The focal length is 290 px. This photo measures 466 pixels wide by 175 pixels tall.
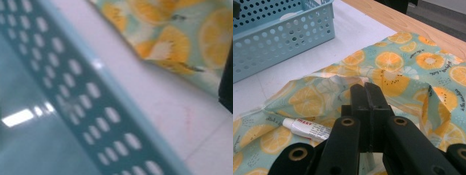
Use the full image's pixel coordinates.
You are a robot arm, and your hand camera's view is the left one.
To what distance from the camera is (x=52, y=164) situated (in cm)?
18.8

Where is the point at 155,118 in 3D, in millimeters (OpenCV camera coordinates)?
(27, 23, 224)

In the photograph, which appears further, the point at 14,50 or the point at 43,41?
the point at 14,50

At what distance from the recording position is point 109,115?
14.4 centimetres

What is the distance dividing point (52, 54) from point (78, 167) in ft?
0.260

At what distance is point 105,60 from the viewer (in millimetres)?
231

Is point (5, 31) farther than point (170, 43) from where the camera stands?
No

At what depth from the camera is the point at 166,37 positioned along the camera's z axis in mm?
228

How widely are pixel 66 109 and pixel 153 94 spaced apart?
0.076 m

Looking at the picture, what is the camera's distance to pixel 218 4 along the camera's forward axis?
22.0 cm

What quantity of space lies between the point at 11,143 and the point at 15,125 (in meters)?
0.013

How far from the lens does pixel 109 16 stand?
24.2cm

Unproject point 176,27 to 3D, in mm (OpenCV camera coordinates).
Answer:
(44, -46, 227)

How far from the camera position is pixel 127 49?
0.787ft

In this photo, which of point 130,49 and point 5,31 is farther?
point 130,49

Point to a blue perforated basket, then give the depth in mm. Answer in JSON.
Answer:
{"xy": [33, 20], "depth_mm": 154}

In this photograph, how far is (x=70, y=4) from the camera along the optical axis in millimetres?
243

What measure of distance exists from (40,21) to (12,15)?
0.039 metres
